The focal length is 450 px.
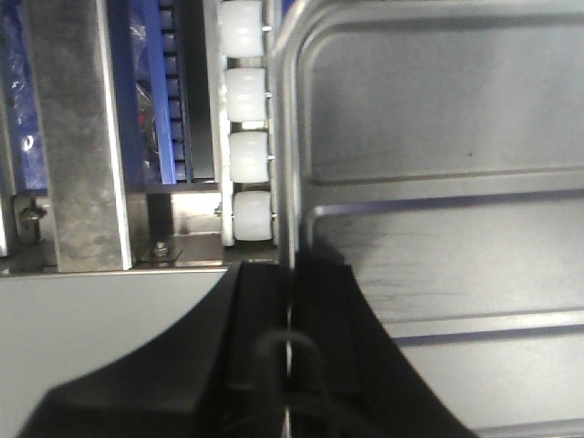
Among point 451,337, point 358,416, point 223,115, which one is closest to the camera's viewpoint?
point 358,416

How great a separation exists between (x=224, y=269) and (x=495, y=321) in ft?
0.52

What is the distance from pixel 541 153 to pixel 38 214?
10.72 inches

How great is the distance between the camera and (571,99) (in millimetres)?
115

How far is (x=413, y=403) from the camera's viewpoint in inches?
2.48

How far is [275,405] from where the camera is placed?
7.6 centimetres

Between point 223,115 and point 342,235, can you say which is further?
point 223,115

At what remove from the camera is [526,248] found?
132mm

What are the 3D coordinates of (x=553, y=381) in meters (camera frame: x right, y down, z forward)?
(0.086, 0.058, 0.142)

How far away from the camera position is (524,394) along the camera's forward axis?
143mm

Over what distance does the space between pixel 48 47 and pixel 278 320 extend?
8.17 inches

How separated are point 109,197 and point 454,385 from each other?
19.0 centimetres

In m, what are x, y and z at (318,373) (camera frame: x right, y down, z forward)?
(0.006, 0.028, 0.071)

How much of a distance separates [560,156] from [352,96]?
0.192ft

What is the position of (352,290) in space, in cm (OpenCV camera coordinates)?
(1.6, 2.0, 9.7)

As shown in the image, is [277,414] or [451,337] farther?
[451,337]

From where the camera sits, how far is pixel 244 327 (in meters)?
0.09

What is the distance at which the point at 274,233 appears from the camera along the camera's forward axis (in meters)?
0.27

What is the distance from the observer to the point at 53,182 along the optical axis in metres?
0.24

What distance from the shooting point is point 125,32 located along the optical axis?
25.3 cm

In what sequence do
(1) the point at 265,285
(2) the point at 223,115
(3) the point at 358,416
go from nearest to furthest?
(3) the point at 358,416 → (1) the point at 265,285 → (2) the point at 223,115

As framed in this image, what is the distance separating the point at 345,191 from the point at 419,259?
34 millimetres

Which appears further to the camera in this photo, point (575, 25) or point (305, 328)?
point (575, 25)
